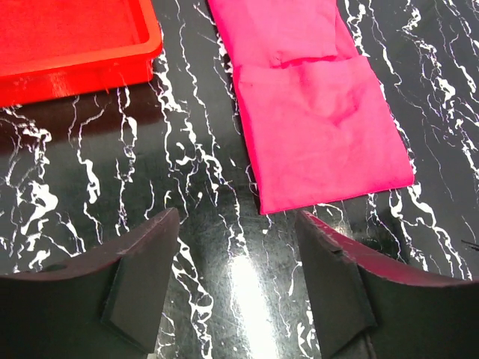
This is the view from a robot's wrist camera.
Pushing the cloth at (325,143) rightward: does that bring it nearer the image centre?
Options: yes | no
no
After a quarter turn to the right, which edge would the tray at (65,48) be closer to, the top or bottom?
Options: top | bottom
top
